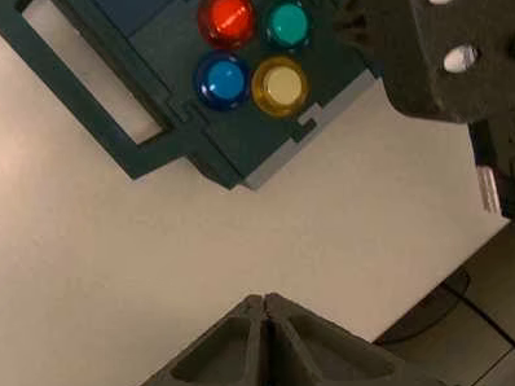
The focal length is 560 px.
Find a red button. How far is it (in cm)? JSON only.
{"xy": [227, 13], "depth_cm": 29.5}
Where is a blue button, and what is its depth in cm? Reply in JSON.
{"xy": [223, 71], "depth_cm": 30.1}
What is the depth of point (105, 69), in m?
0.371
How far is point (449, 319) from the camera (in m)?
0.700
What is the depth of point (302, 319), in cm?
11.8
